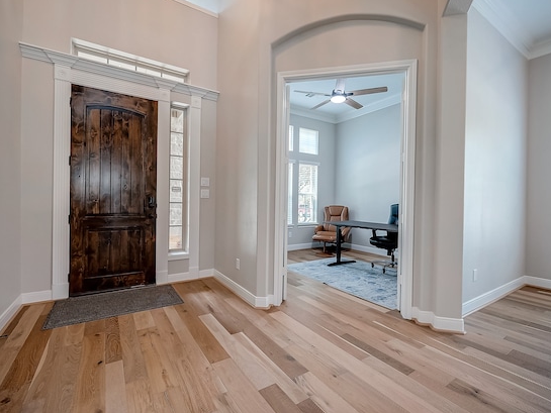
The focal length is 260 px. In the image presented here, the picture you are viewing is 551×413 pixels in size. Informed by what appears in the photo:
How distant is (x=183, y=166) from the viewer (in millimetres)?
3737

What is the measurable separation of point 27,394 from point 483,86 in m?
4.64

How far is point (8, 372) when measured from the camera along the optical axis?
5.56 feet

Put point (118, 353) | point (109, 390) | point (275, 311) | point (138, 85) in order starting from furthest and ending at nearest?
point (138, 85) → point (275, 311) → point (118, 353) → point (109, 390)

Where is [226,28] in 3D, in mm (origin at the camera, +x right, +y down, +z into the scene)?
(-676, -2473, 3589)

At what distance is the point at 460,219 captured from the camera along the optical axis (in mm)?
2394

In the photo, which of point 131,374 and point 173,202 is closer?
point 131,374

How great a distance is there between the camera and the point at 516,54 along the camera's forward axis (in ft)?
11.5

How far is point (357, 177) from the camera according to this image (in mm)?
6524

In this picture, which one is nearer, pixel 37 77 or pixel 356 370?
pixel 356 370

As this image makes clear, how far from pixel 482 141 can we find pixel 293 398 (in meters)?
3.13

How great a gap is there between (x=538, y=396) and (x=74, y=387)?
110 inches

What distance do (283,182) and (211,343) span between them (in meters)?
1.68

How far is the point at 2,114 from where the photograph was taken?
91.1 inches

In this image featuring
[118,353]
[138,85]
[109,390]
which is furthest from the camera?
[138,85]

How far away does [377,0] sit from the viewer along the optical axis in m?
2.46

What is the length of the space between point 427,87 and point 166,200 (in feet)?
10.7

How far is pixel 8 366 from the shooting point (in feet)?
5.76

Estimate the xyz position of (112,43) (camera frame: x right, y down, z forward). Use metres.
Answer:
(-2.03, -2.03, 3.21)

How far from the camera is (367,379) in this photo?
5.64ft

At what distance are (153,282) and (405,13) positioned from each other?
4.12 m

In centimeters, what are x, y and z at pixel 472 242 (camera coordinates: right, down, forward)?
(210, 39, 282)
